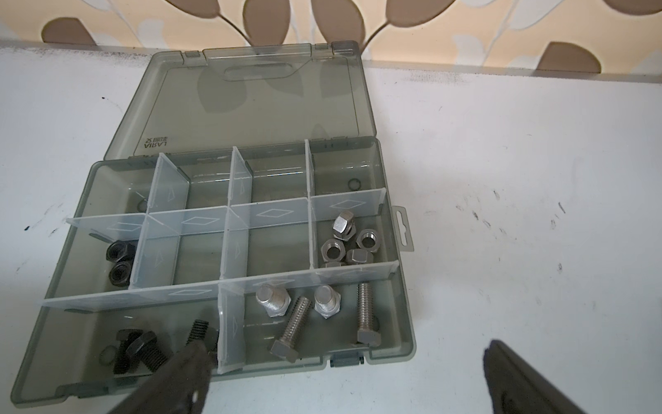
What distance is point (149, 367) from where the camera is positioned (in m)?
0.247

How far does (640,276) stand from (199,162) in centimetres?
46.3

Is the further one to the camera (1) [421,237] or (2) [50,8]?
(2) [50,8]

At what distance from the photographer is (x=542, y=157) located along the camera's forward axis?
33.2 cm

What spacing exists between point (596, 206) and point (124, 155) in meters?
0.557

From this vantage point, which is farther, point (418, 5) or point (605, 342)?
point (418, 5)

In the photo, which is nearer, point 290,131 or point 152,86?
point 290,131

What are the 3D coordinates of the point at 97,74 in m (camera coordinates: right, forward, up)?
(-0.352, 0.430, 0.187)

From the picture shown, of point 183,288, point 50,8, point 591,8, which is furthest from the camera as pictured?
point 50,8

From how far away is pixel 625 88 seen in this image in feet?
1.231

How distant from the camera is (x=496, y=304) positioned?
0.263 m

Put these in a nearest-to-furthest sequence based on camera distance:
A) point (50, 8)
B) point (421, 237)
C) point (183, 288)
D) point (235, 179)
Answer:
point (183, 288) < point (235, 179) < point (421, 237) < point (50, 8)

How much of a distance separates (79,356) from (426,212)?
0.358 metres

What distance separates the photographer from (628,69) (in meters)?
0.392

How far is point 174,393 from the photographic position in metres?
0.083

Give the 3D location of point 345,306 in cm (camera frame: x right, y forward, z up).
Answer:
(1.5, 26.9, -8.9)

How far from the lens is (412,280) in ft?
0.909

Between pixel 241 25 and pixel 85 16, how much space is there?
0.247 metres

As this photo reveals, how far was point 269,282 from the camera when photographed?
245 millimetres

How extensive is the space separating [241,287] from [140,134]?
0.261 metres

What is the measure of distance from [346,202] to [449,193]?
131 mm

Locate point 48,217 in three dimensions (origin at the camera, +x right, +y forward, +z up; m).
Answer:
(-0.320, 0.329, -0.011)

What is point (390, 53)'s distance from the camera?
1.405 feet
